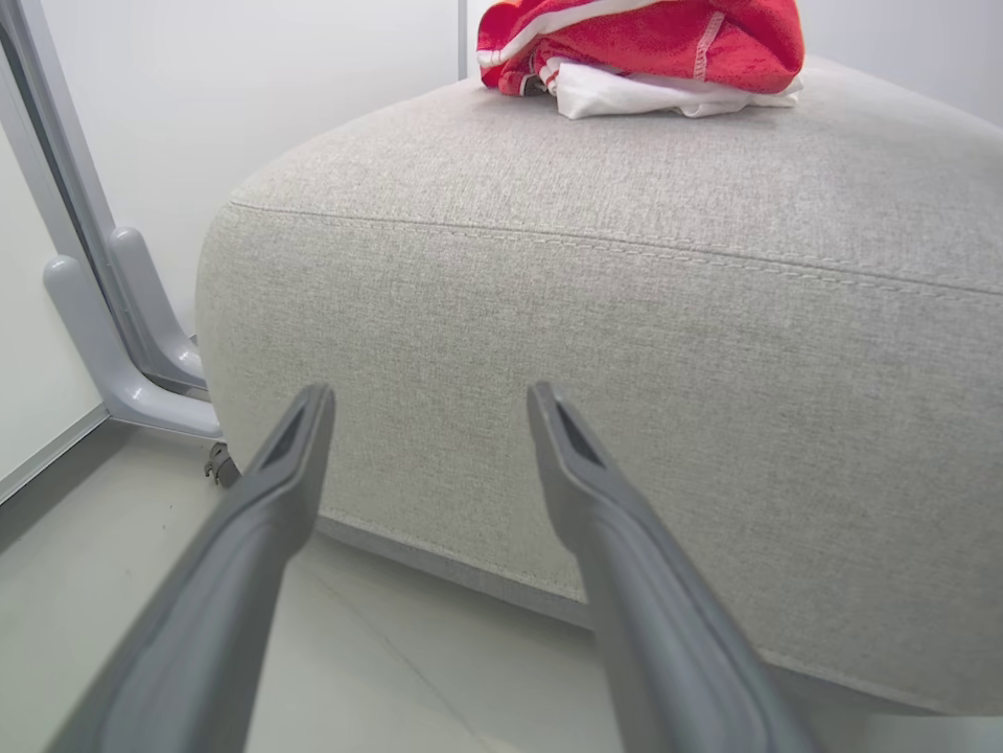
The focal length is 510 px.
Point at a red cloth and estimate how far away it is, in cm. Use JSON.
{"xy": [707, 40], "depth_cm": 27.6}
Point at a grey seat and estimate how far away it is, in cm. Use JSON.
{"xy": [800, 283], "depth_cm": 19.9}
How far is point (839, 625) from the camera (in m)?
0.24
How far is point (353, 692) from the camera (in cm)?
37.8
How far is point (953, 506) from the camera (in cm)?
19.2
